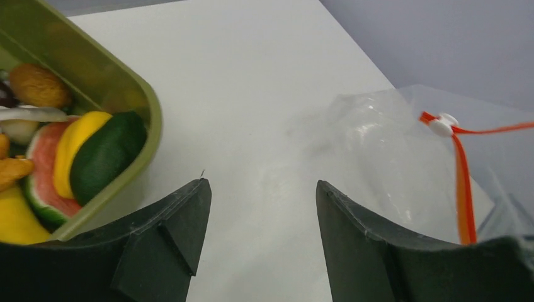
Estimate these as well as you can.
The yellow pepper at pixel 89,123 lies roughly 22.1 cm from the fingertips.
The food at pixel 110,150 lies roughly 16.2 cm from the fingertips.
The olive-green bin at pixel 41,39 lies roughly 31.7 cm from the fingertips.
